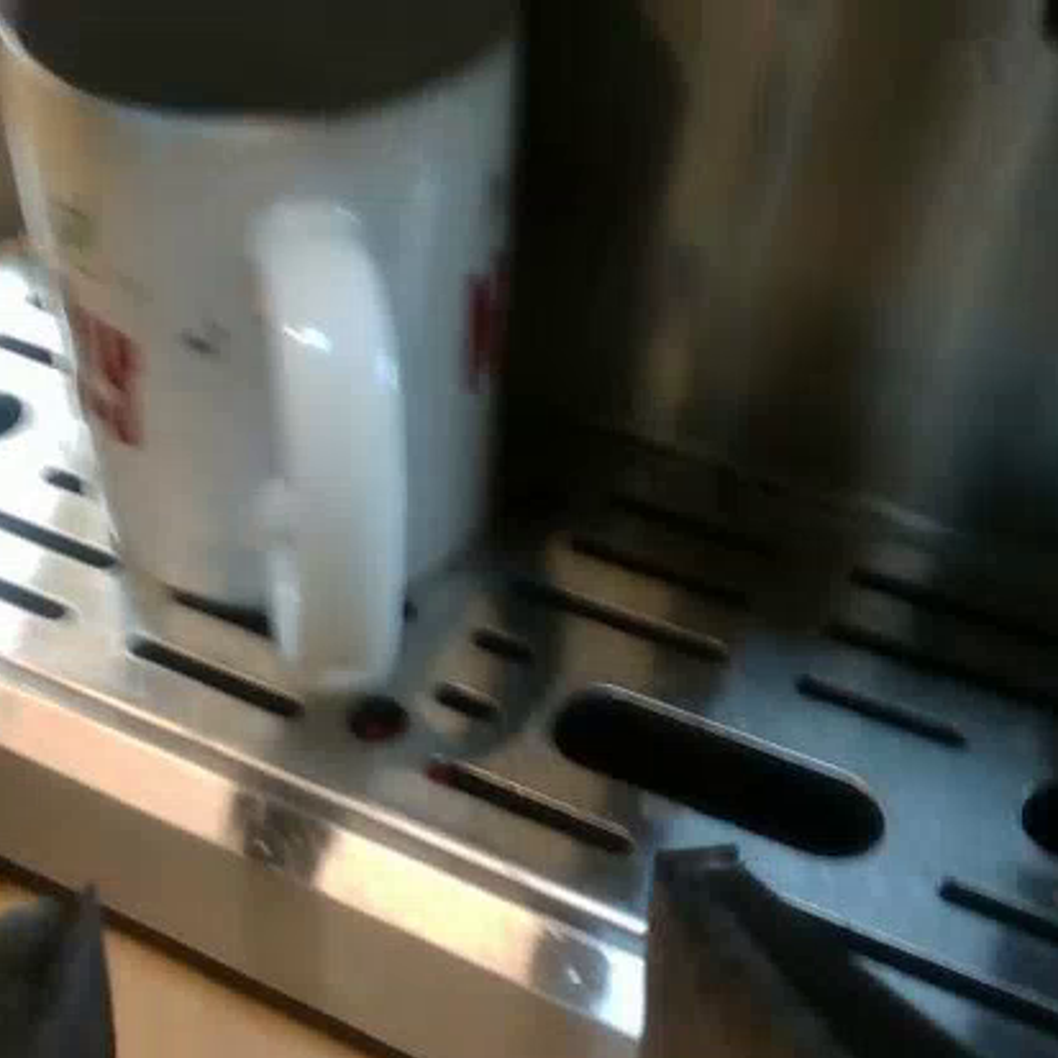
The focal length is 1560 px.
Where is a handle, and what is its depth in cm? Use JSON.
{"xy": [334, 518], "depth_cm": 21.6}
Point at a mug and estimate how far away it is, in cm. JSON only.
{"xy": [283, 283], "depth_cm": 21.8}
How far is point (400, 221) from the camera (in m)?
0.239
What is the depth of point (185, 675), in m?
0.286
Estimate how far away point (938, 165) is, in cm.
25.7
